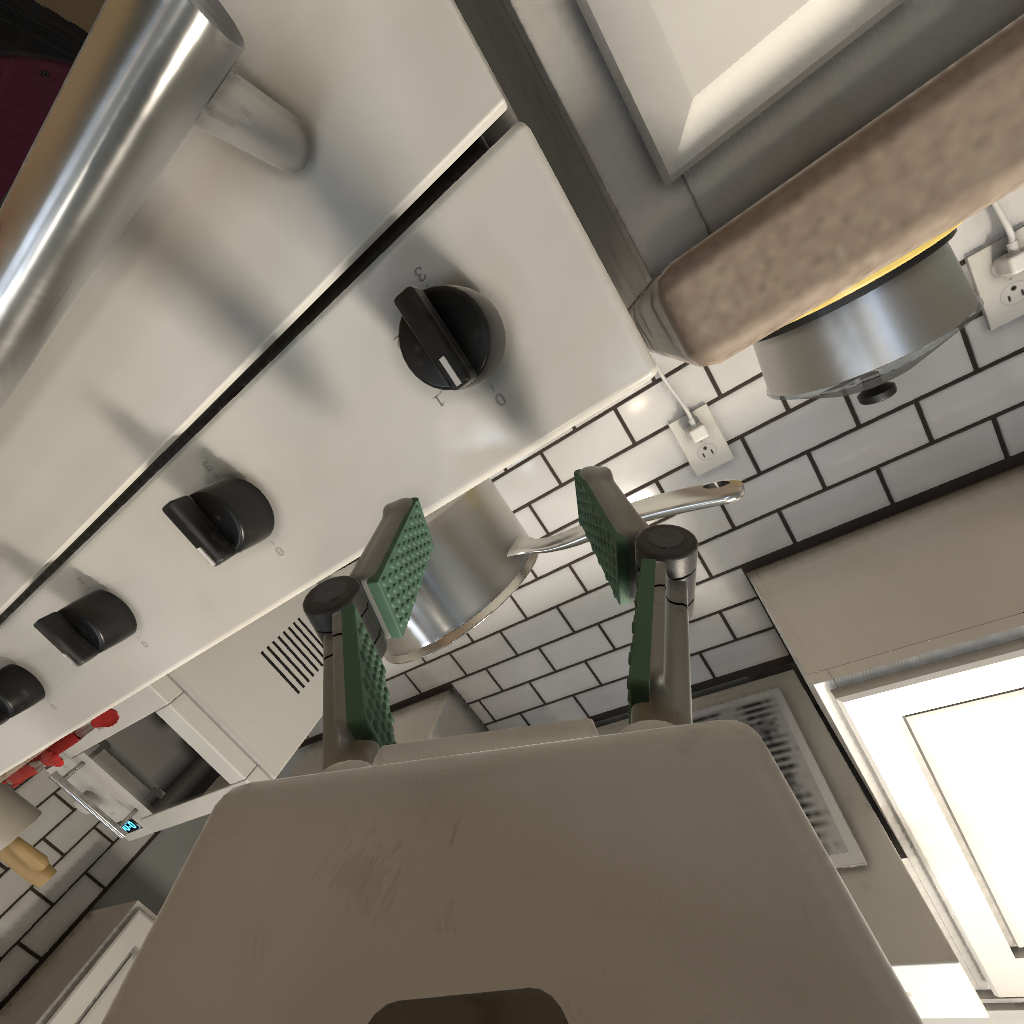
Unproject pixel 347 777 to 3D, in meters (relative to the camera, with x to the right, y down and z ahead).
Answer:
(-0.023, 0.037, 0.058)

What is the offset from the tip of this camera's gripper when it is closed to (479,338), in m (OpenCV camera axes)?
(-0.007, -0.066, -0.009)

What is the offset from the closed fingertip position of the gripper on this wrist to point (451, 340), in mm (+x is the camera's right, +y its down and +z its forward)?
(-17, -64, -13)

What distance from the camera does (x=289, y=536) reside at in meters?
0.229

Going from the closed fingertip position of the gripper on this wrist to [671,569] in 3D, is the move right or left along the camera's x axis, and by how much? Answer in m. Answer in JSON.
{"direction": "right", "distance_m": 0.045}

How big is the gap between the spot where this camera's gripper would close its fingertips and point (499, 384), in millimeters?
60

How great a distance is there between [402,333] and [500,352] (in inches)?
1.46

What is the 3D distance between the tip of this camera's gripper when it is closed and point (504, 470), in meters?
0.697

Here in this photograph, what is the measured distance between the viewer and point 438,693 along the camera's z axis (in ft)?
3.708

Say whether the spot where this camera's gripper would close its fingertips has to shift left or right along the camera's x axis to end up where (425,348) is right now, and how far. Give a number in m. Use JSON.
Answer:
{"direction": "left", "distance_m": 0.026}

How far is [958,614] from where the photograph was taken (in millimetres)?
533

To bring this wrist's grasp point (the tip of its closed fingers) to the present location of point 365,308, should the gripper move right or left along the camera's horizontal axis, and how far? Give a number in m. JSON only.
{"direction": "left", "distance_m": 0.057}

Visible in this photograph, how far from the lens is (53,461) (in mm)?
235

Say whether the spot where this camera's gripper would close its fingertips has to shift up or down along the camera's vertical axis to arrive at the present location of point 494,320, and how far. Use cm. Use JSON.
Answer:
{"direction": "up", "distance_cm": 7.5}

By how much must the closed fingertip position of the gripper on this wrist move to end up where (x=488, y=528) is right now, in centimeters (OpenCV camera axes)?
(-1.5, 0.9, 17.9)

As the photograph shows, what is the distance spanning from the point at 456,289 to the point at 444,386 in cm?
3.3

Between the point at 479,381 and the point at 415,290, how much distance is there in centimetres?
3.9

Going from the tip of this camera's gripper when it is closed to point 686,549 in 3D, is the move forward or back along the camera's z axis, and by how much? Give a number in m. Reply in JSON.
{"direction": "back", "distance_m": 0.052}

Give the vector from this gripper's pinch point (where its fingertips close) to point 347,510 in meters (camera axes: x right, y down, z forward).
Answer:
(-0.080, -0.005, 0.057)

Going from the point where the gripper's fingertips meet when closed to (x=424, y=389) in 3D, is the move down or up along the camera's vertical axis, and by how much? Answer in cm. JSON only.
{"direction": "up", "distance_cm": 5.7}
